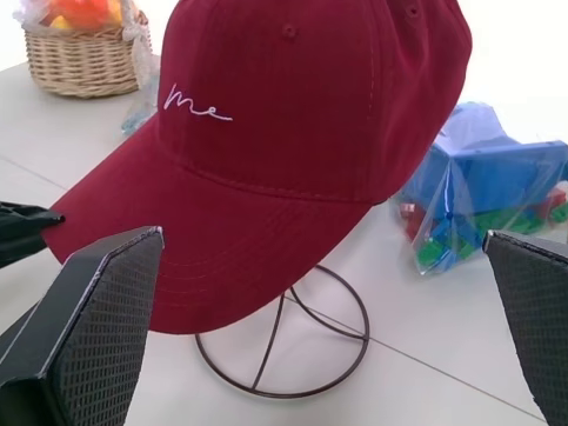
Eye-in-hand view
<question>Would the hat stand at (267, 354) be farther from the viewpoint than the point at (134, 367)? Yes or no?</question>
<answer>yes</answer>
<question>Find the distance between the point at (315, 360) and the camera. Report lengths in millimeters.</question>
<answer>391 millimeters</answer>
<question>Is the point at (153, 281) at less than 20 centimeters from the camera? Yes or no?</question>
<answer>yes</answer>
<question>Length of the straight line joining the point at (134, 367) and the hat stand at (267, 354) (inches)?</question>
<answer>12.5 inches</answer>
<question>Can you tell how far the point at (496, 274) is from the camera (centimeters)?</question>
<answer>10.5 centimeters</answer>
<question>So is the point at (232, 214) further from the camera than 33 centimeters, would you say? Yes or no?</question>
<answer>no</answer>
